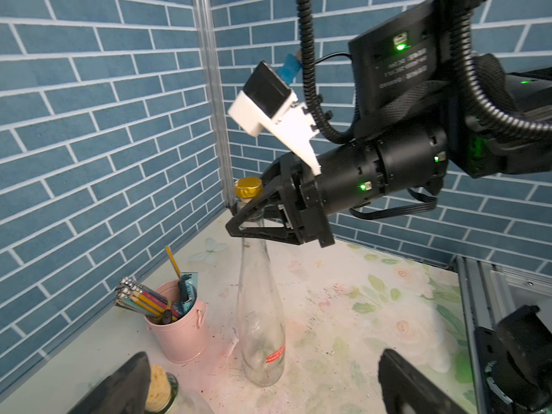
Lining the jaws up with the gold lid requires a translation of 14 millimeters left and 16 millimeters up.
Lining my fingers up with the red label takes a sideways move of 20 millimeters right.
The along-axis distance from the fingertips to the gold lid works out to 156 millimeters.
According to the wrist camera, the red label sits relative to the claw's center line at 241 millimeters down.
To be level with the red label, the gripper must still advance 169 millimeters.
